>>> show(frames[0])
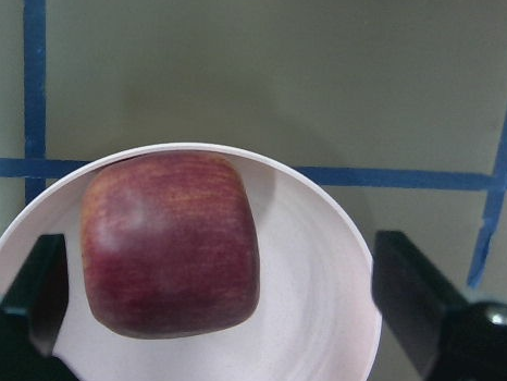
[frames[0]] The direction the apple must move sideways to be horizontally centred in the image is right.
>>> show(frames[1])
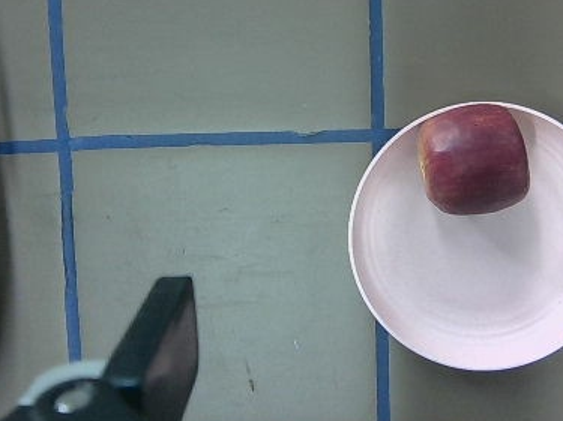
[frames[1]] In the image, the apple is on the right.
